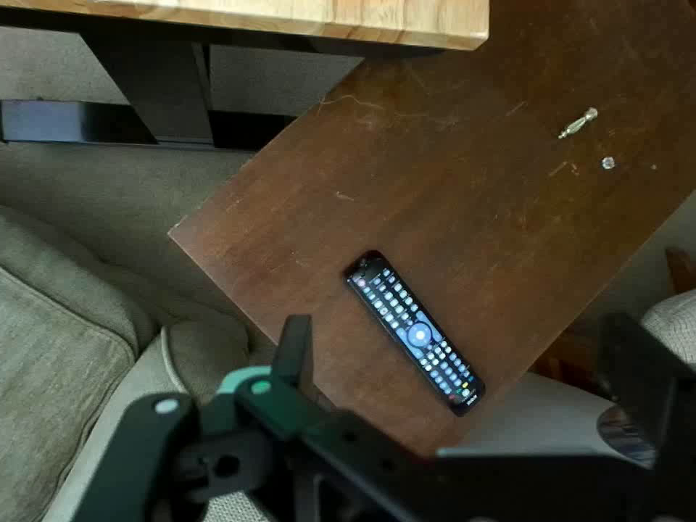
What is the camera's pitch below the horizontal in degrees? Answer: 78
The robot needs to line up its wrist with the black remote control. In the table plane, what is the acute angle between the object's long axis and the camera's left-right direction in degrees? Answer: 50
